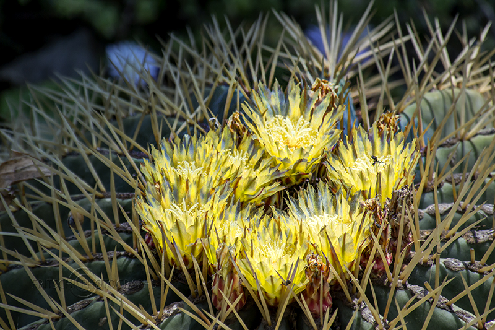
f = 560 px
**Tell me the distance from the viewpoint to the flower cluster at (250, 199). Reply in plain English.**
Looks like 12.4in.

**How far from the camera would you say pixel (464, 243) is? Reply in plain English.**
About 12.0in from the camera.

**distance from camera to pixel (209, 202)? Reply in plain English.**
Around 11.7in.

**Report the depth value at pixel (401, 178). Reply in plain English.**
I'd estimate 12.0in.

**How far does the flower cluster at (250, 199) sit from pixel (239, 276)? Reply in plain English.**
It's about 2.1in.

**Tell me how far into the scene pixel (239, 276) sits, measured from the camera. Reply in plain English.**
Maybe 10.8in.

